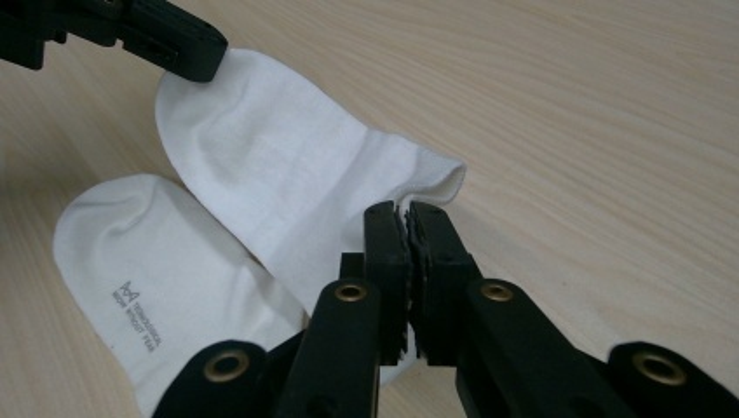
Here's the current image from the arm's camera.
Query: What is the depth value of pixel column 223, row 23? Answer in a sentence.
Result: Pixel column 223, row 23 lies at roughly 0.322 m from the camera.
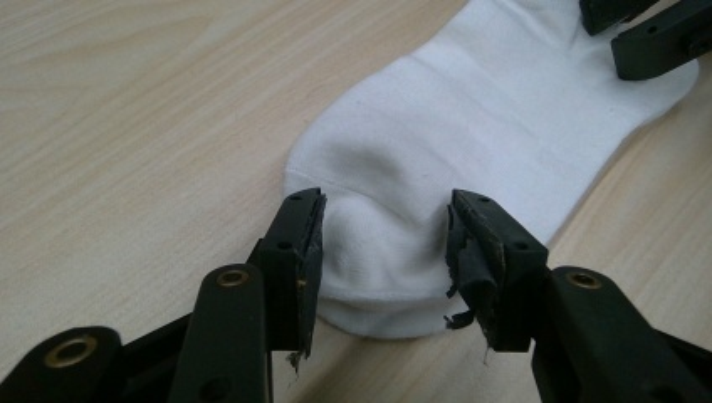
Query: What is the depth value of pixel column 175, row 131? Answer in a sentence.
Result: Pixel column 175, row 131 lies at roughly 0.129 m from the camera.
